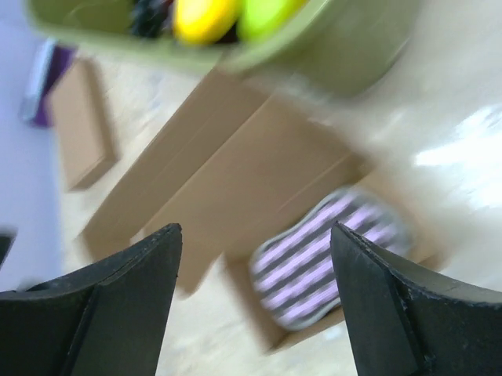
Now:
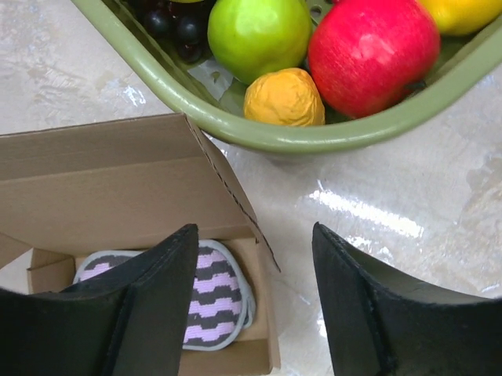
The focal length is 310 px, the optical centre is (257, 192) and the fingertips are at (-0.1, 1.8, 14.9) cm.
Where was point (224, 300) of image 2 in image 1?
[376, 227]
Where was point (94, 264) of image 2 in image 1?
[261, 254]
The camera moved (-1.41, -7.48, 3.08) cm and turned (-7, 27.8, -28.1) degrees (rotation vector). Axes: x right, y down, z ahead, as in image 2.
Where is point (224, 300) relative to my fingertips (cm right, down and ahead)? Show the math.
Same point in image 1: (376, 227)
Lens distortion: small
Corrected for the turn = (376, 227) rotated by (7, -27.8, 28.1) degrees = (206, 202)
Shift in y = 202 - 300 = -98 px
Pixels from centre = 202 - 192 = 10 px
Depth = (focal length × move down - pixels from centre × move ahead) / shift = (310 × (-7.48) - 10 × 3.08) / (-98) = (-2318.8 - 30.8) / (-98) = -2349.6 / (-98) = 24.0 cm
Right of the camera = (x - centre x) × depth / focal length = (224 - 257) × 24.0 / 310 = -2.6 cm
Down from the camera = (y - centre y) × depth / focal length = (300 - 192) × 24.0 / 310 = 8.4 cm
From the fingertips = (right, down, depth) - fingertips = (-2.6, 8.4, 24.0) - (-0.1, 1.8, 14.9) = (-2.5, 6.6, 9.1) cm
If I closed now, would that point be between the fingertips? no
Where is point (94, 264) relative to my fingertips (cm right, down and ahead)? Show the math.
Same point in image 1: (261, 254)
Lens distortion: small
Corrected for the turn = (261, 254) rotated by (7, -27.8, 28.1) degrees = (81, 176)
Shift in y = 176 - 264 = -88 px
Pixels from centre = 176 - 192 = -16 px
Depth = (focal length × move down - pixels from centre × move ahead) / shift = (310 × (-7.48) - (-16) × 3.08) / (-88) = (-2318.8 - (-49.28)) / (-88) = -2269.52 / (-88) = 25.8 cm
Right of the camera = (x - centre x) × depth / focal length = (94 - 257) × 25.8 / 310 = -13.6 cm
Down from the camera = (y - centre y) × depth / focal length = (264 - 192) × 25.8 / 310 = 6.0 cm
From the fingertips = (right, down, depth) - fingertips = (-13.6, 6.0, 25.8) - (-0.1, 1.8, 14.9) = (-13.5, 4.2, 10.9) cm
If I closed now, would that point be between the fingertips? no
